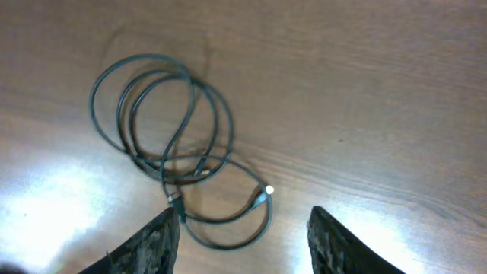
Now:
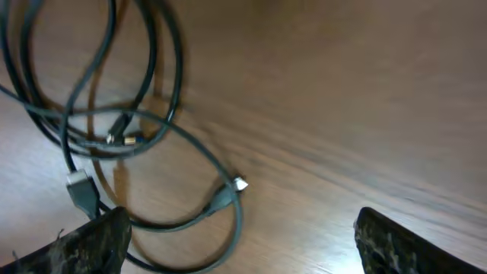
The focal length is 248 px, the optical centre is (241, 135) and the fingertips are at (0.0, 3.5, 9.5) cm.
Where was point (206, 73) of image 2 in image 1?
[247, 132]
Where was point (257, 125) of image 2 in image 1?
[276, 157]
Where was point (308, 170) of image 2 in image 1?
[304, 178]
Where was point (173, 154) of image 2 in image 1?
[229, 177]
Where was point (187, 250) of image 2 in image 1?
[239, 233]
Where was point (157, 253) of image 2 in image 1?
[219, 238]
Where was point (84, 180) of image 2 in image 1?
[177, 198]
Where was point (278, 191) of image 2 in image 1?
[290, 191]
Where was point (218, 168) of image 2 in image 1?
[257, 181]
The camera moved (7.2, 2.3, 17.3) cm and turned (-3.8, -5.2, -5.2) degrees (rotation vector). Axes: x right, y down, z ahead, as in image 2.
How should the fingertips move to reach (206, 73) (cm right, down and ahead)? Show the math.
Same point in image 1: (247, 132)
Lens distortion: small
Corrected for the turn = (247, 132) rotated by (3.8, 5.2, 5.2) degrees = (271, 117)
Parallax in x = 271 - 206 = 65 px
Pixels from centre = 271 - 241 = 30 px
Depth = (focal length * move right - pixels from centre * move ahead) / parallax = (248 * 7.2 - 30 * 17.3) / 65 = (1785.6 - 519) / 65 = 1266.6 / 65 = 19.5 cm
Right of the camera = (x - centre x) * depth / focal length = (206 - 241) * 19.5 / 248 = -2.8 cm
Down from the camera = (y - centre y) * depth / focal length = (73 - 135) * 19.5 / 248 = -4.9 cm
From the fingertips = (right, down, depth) - fingertips = (-2.8, -4.9, 19.5) - (0.0, 3.5, 9.5) = (-2.8, -8.4, 10.0) cm
Is that point where the fingertips would close? no
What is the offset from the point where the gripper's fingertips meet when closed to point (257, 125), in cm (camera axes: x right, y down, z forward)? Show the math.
Same point in image 1: (276, 157)
Lens distortion: small
Corrected for the turn = (276, 157) rotated by (3.8, 5.2, 5.2) degrees = (298, 145)
Parallax in x = 298 - 257 = 41 px
Pixels from centre = 298 - 241 = 57 px
Depth = (focal length * move right - pixels from centre * move ahead) / parallax = (248 * 7.2 - 57 * 17.3) / 41 = (1785.6 - 986.1) / 41 = 799.5 / 41 = 19.5 cm
Right of the camera = (x - centre x) * depth / focal length = (257 - 241) * 19.5 / 248 = 1.3 cm
Down from the camera = (y - centre y) * depth / focal length = (125 - 135) * 19.5 / 248 = -0.8 cm
From the fingertips = (right, down, depth) - fingertips = (1.3, -0.8, 19.5) - (0.0, 3.5, 9.5) = (1.3, -4.3, 10.0) cm
Is that point where the fingertips would close? no
